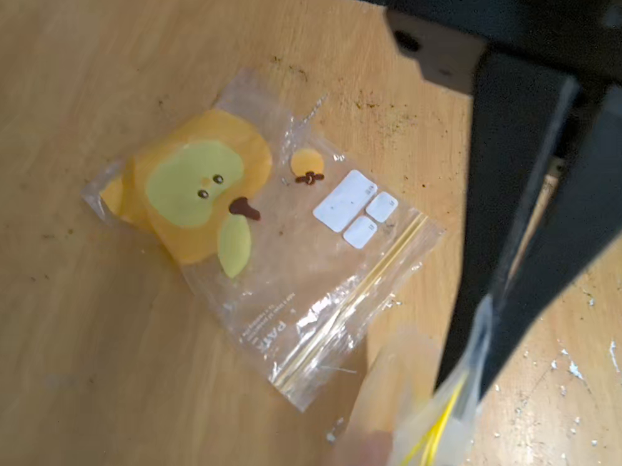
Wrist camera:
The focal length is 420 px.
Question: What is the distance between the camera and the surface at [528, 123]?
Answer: About 8.6 cm.

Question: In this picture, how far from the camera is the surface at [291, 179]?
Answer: About 36.5 cm.

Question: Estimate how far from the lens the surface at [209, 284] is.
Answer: About 31.9 cm.

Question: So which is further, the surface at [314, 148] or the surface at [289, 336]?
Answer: The surface at [314, 148].

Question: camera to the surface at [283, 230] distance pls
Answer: About 34.2 cm.

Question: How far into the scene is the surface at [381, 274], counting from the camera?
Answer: About 32.6 cm.

